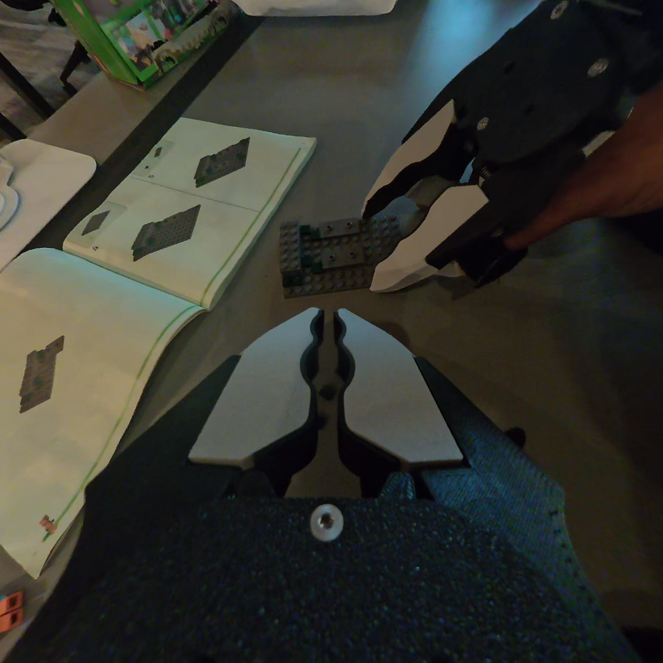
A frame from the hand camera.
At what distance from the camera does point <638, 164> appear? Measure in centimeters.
11.8 centimeters
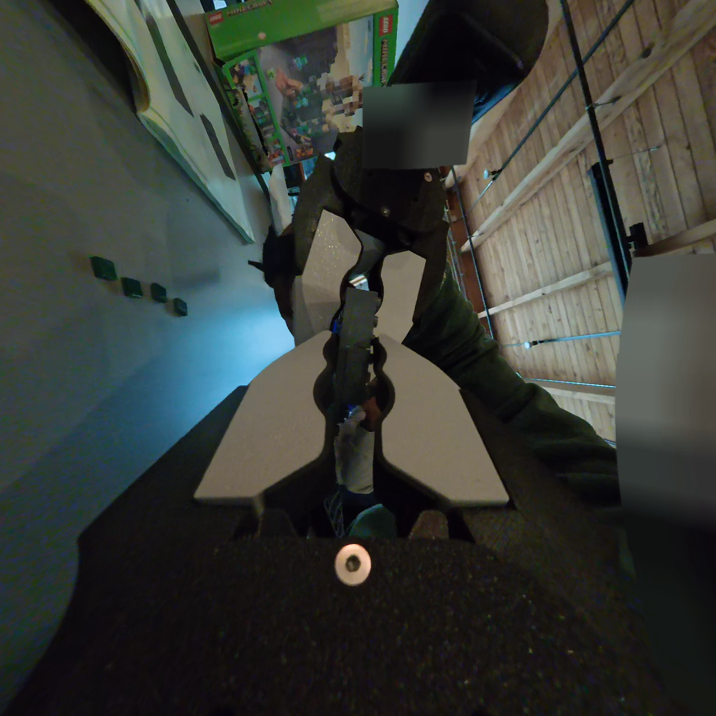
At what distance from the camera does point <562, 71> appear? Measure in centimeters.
294.9 centimeters
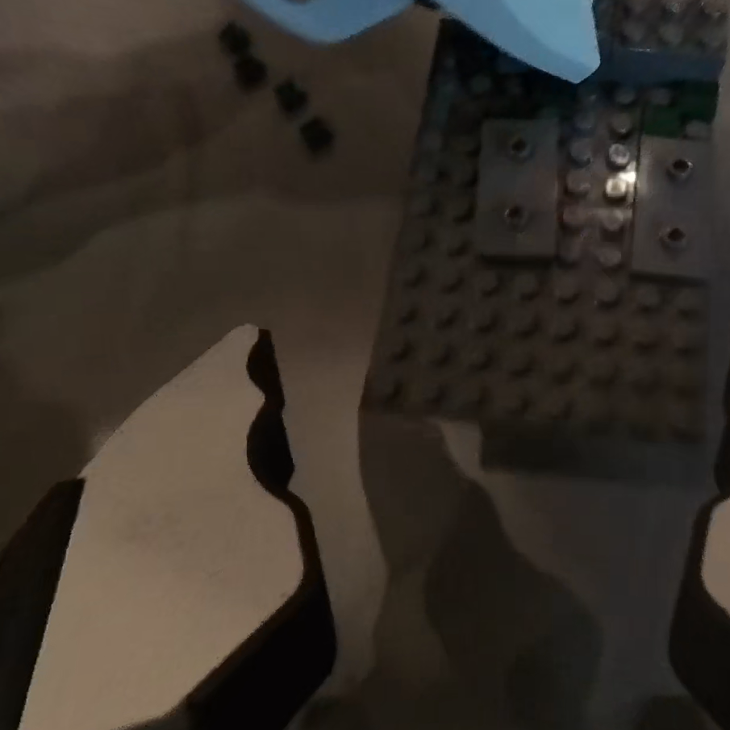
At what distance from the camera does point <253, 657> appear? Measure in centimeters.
6.9 centimeters
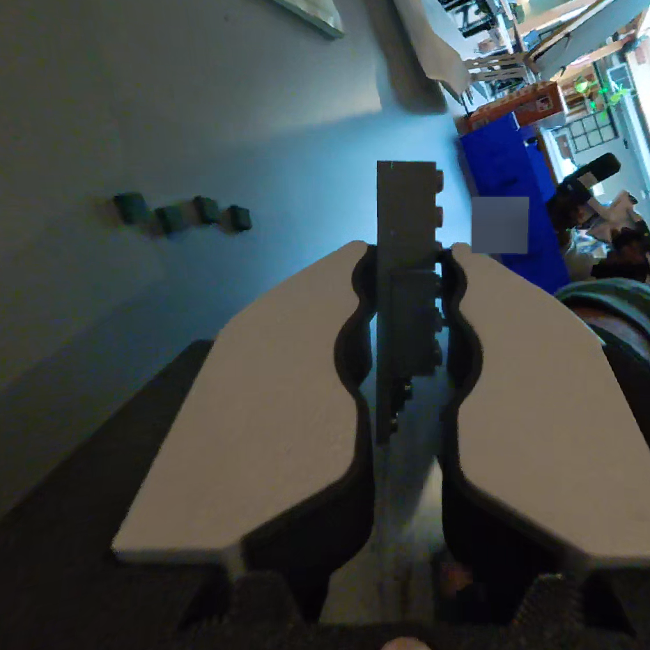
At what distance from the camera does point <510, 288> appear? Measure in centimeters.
10.4 centimeters
